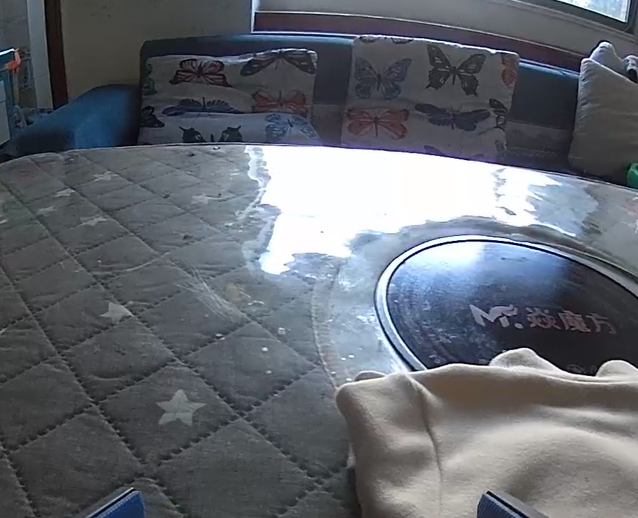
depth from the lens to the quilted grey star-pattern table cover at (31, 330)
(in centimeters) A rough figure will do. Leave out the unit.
29
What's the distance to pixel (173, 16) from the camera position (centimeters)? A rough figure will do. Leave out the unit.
185
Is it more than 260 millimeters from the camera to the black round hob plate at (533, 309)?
yep
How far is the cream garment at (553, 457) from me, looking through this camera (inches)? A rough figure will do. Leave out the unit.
8
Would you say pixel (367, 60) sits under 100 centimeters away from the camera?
nope
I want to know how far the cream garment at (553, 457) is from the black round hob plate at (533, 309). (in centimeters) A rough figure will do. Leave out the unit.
17
